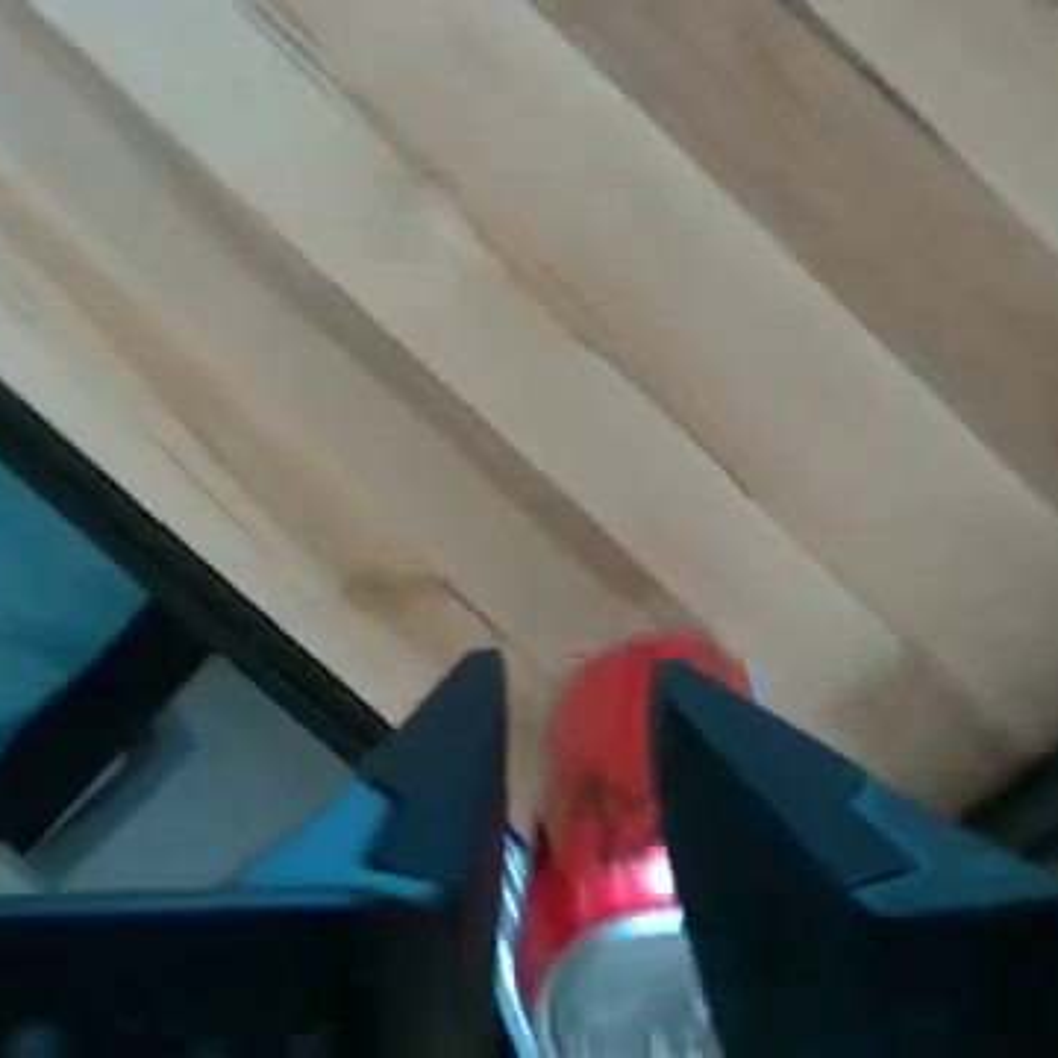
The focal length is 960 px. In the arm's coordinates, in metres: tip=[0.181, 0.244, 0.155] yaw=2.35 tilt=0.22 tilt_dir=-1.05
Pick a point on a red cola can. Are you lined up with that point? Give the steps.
Red cola can: pixel (603, 956)
Going straight down, the gripper lands at: (679, 420)
Error right in the image ≈ -0.003 m
Error up in the image ≈ -0.076 m
Image right, in the arm's axes = (cos(yaw), sin(yaw)) = (cos(2.35), sin(2.35)) = (-0.703, 0.711)
Image up, in the arm's axes = (-sin(yaw), cos(yaw)) = (-0.711, -0.703)
Move = error right × image right + error up × image up = -0.003 × (-0.703, 0.711) + (-0.076) × (-0.711, -0.703) = (0.056, 0.051) m
Target = tip + move = (0.181, 0.244) + (0.056, 0.051) = (0.237, 0.295) m
Distance to move = √(0.056² + 0.051²) = 0.076 m
Lined up (within 0.02 m)? 0.076 ≥ 0.02, so no
